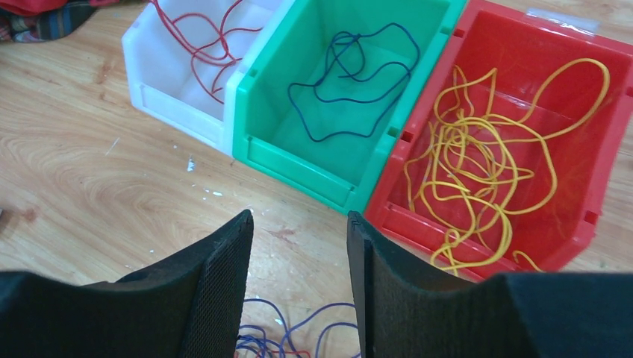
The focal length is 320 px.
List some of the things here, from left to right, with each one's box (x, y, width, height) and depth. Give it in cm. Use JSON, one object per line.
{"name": "plaid cloth", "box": [0, 0, 133, 43], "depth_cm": 37.4}
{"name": "white plastic bin", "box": [122, 0, 172, 156], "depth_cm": 31.5}
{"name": "green plastic bin", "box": [234, 0, 232, 214], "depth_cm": 28.6}
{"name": "blue cord", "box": [287, 22, 133, 120], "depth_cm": 32.4}
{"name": "red plastic bin", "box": [365, 0, 268, 280], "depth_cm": 23.8}
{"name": "yellow cord", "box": [404, 58, 206, 216], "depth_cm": 27.1}

